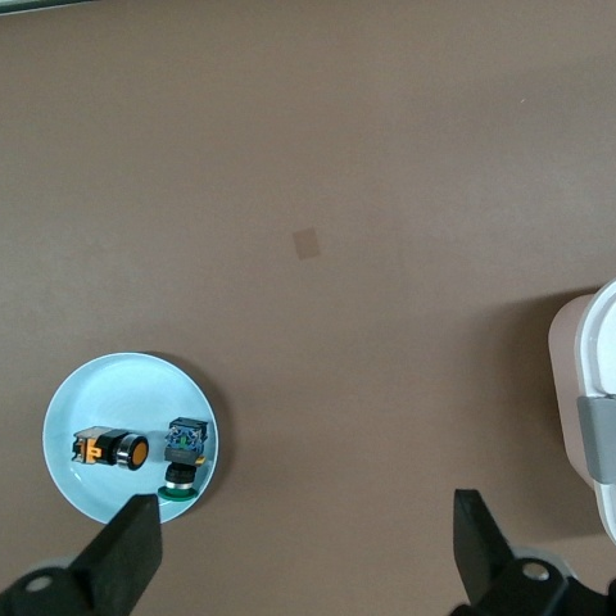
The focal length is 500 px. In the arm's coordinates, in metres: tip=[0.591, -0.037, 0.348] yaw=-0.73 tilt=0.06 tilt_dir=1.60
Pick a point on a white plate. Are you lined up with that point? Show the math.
White plate: pixel (134, 392)
Spot straight below the gripper: (345, 357)
Error right in the image ~ -0.225 m
Error up in the image ~ -0.034 m
Image right, in the arm's axes = (cos(yaw), sin(yaw)) = (cos(-0.73), sin(-0.73)) = (0.745, -0.667)
Image up, in the arm's axes = (-sin(yaw), cos(yaw)) = (0.667, 0.745)
Move = error right * image right + error up * image up = -0.225 * (0.745, -0.667) + (-0.034) * (0.667, 0.745) = (-0.190, 0.125) m
New position = tip + move = (0.591, -0.037) + (-0.190, 0.125) = (0.401, 0.088) m
Length of the move = sqrt((-0.190)**2 + 0.125**2) = 0.227 m
Lined up (within 0.02 m)? 0.227 >= 0.02, so no
